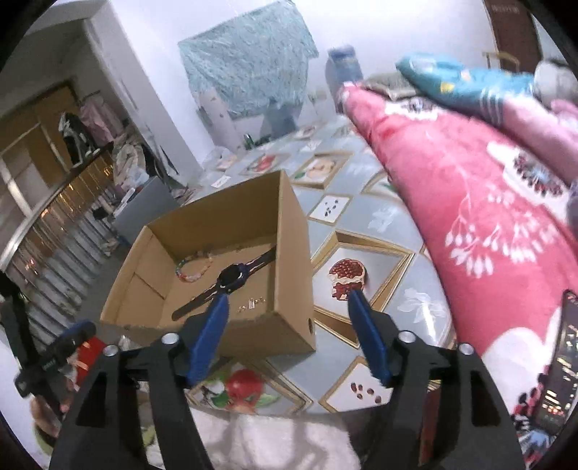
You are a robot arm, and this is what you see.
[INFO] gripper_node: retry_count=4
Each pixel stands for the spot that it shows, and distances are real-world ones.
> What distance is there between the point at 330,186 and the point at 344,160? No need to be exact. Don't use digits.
Eight centimetres
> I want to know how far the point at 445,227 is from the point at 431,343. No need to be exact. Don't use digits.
Fifteen centimetres
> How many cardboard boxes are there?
Just one.
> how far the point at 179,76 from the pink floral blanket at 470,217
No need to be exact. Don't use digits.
Two hundred fifty-three centimetres
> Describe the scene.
An open cardboard box holding a long black item and a few small things sits on a patterned tile floor. To the right is a raised surface covered in pink floral fabric, with a pale wall behind. Black gripper parts show along the bottom of the view.
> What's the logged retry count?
The logged retry count is 4.
